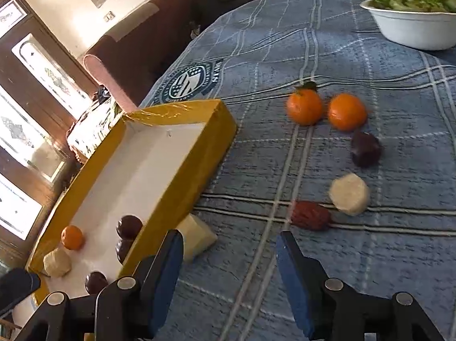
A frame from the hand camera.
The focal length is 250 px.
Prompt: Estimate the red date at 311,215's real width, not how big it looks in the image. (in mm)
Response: About 20 millimeters.

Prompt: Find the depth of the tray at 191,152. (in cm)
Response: About 22.9 centimeters.

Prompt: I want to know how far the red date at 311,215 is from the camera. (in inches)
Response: About 6.4 inches.

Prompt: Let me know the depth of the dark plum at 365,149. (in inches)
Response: About 6.6 inches.

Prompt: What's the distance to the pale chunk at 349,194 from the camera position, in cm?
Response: About 15.7 centimeters.

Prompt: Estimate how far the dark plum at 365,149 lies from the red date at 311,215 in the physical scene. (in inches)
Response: About 2.7 inches.

